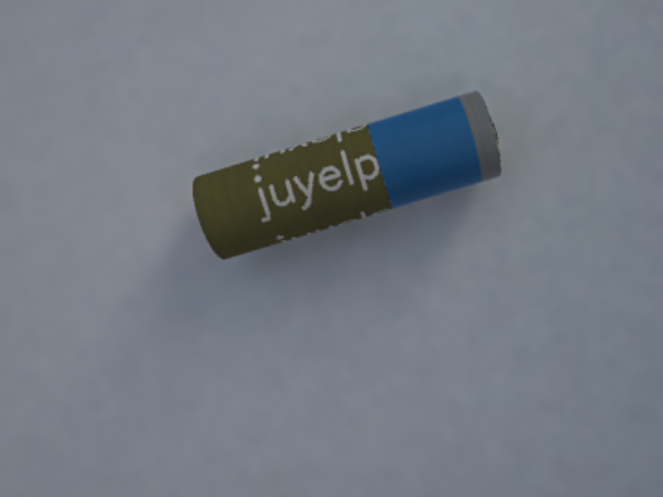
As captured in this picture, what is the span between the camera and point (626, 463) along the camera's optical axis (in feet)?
0.595

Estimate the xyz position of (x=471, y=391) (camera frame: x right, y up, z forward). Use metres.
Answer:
(0.038, -0.039, 0.181)

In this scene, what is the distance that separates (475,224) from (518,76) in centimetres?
3.8

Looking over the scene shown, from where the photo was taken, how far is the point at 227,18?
6.67 inches

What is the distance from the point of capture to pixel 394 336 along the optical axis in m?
0.180

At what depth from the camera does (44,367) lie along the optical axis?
0.188m

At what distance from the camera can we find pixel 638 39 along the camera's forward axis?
0.163 metres

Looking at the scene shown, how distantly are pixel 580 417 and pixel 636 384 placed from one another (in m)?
0.018

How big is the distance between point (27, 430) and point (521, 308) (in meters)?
0.139

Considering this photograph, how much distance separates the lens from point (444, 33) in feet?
0.545

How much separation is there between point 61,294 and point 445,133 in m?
0.109

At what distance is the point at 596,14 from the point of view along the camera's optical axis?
16.3 cm

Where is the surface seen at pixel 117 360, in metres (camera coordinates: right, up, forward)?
(-0.058, -0.030, 0.186)

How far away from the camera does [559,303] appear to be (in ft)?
0.574

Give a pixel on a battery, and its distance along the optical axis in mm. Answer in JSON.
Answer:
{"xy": [348, 175], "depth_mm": 153}
